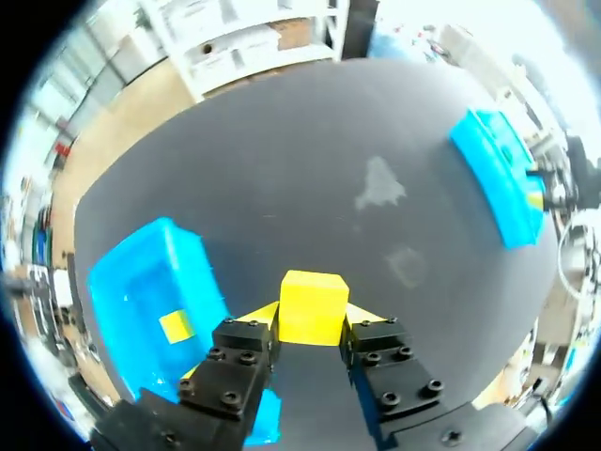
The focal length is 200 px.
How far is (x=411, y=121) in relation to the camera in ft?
0.804

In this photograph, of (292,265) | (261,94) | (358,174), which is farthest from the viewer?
(261,94)

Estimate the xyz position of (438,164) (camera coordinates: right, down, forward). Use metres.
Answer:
(0.185, -0.093, 0.231)

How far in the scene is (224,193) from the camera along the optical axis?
21.1cm

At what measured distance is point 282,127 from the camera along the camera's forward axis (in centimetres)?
22.9

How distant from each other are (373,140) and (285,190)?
0.134 m

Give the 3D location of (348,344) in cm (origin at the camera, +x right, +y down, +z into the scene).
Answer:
(1.8, 5.3, 7.9)

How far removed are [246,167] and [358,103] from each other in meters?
0.188

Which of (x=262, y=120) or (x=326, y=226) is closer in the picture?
(x=326, y=226)

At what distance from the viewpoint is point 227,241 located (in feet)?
0.660

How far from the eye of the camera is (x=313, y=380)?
0.175 metres

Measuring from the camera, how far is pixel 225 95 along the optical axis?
0.239m

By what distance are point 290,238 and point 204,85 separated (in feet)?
4.698

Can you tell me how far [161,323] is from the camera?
0.578 ft

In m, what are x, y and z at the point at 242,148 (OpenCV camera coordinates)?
(-0.083, -0.100, 0.221)

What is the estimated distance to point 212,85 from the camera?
986 millimetres

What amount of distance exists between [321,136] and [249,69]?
1322 mm

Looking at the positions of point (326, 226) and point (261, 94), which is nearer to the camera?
point (326, 226)

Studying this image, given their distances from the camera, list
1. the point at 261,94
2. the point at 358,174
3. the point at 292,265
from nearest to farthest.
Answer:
the point at 292,265, the point at 358,174, the point at 261,94

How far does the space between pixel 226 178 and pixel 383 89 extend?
289mm

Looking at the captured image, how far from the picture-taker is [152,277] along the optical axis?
18.6cm

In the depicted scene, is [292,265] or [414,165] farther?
[414,165]

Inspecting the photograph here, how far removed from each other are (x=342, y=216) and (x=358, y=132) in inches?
4.68
